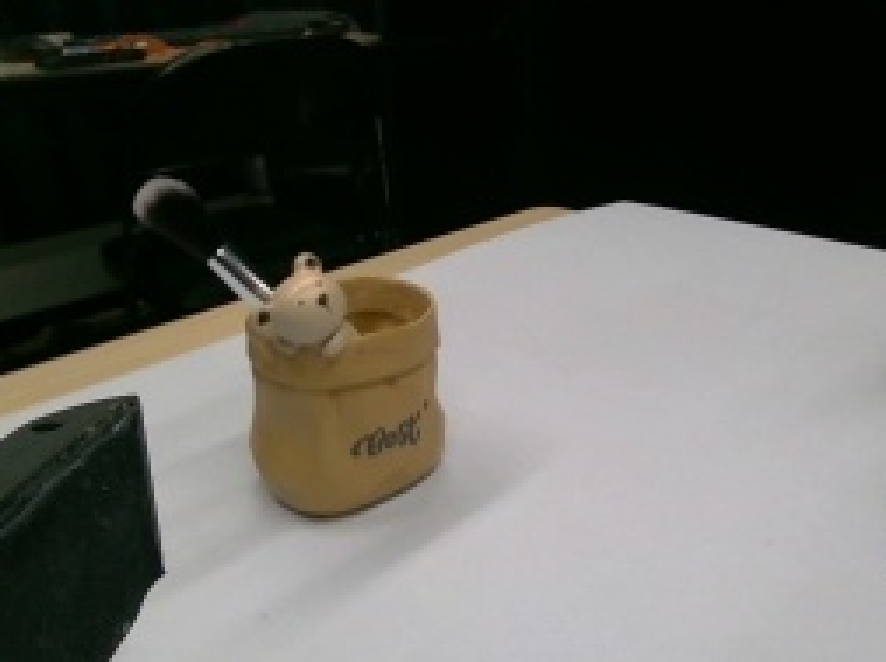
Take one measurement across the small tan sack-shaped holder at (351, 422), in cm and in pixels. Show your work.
True size ≈ 7.3 cm
Edge pixels: (255, 387), (437, 381)
Size in pixels = √((437 - 255)² + (387 - 381)²) = 182 px
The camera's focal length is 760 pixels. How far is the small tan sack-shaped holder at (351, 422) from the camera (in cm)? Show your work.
Depth = focal length · true size / size in pixels = 760 · 7.3 / 182 = 30.5 cm
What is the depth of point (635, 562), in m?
0.29
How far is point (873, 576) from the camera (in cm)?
27.9
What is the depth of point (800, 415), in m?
0.38
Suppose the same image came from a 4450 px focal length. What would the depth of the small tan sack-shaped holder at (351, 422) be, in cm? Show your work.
Depth = focal length · true size / size in pixels = 4450 · 7.3 / 182 = 178.5 cm
